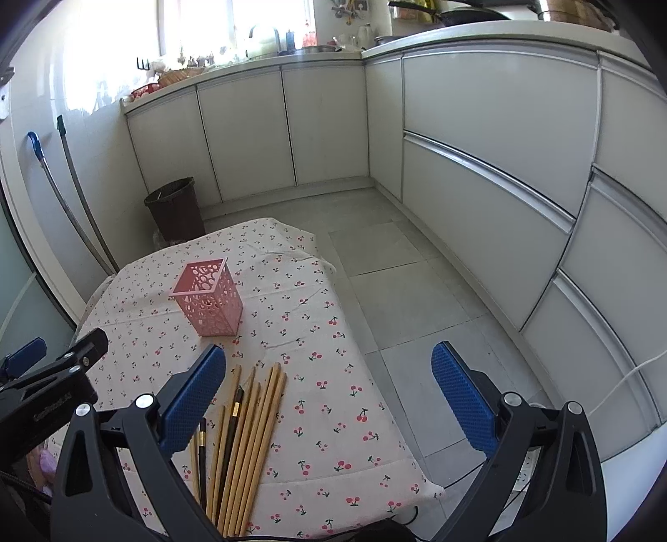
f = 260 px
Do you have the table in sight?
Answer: yep
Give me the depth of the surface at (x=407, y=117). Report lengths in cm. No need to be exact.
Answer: 78
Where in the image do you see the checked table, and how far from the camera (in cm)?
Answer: no checked table in this image
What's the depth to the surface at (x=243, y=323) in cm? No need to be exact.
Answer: 39
